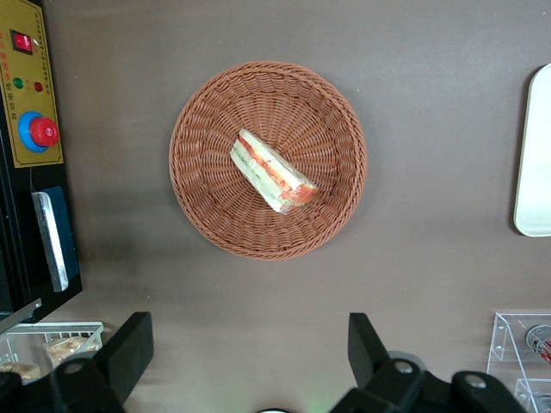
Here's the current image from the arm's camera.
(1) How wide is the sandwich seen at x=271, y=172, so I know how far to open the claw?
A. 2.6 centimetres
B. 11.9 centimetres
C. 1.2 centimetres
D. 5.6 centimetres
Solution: D
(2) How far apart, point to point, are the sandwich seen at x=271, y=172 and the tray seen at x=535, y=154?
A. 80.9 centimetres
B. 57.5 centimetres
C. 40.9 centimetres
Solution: C
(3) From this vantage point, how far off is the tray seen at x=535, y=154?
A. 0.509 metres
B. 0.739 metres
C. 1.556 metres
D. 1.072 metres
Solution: A
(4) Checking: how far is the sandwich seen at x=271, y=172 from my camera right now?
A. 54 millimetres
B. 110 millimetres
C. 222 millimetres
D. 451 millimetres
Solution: D
